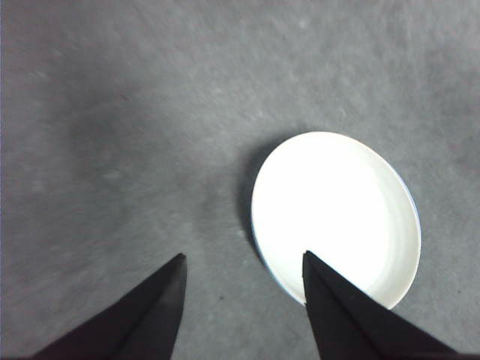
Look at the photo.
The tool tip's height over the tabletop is 9.3 inches.
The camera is 14.2 inches above the tabletop.
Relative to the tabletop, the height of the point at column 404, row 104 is 0.0 inches.
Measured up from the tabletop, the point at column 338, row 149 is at 0.7 inches.
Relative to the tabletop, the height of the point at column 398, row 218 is 0.6 inches.
